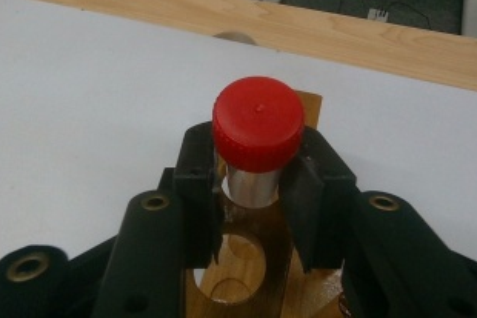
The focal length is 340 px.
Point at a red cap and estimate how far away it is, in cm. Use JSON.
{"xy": [259, 106], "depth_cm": 8.0}
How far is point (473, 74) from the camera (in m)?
0.282
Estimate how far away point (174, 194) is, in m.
0.074
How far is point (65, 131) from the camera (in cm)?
24.1
